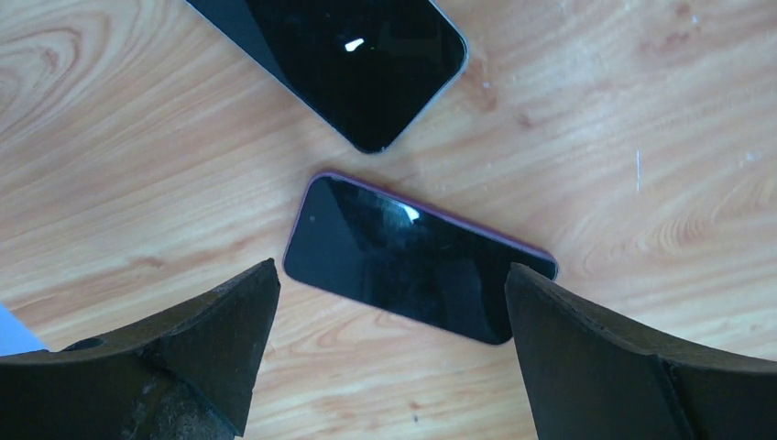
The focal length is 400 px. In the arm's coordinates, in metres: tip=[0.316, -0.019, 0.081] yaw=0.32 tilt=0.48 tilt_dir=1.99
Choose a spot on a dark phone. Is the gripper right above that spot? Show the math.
Dark phone: pixel (378, 249)
Where the gripper would land: (398, 207)
Offset right in the image ≈ -0.010 m
Offset up in the image ≈ -0.025 m
Image right, in the arm's axes = (cos(yaw), sin(yaw)) = (cos(0.32), sin(0.32)) = (0.949, 0.315)
Image up, in the arm's axes = (-sin(yaw), cos(yaw)) = (-0.315, 0.949)
Move = offset right × image right + offset up × image up = -0.010 × (0.949, 0.315) + (-0.025) × (-0.315, 0.949) = (-0.002, -0.027) m
Goal = tip + move = (0.316, -0.019) + (-0.002, -0.027) = (0.314, -0.046) m
Distance to move = √((-0.002)² + (-0.027)²) = 0.027 m
Lined up (within 0.02 m)? 0.027 ≥ 0.02, so no
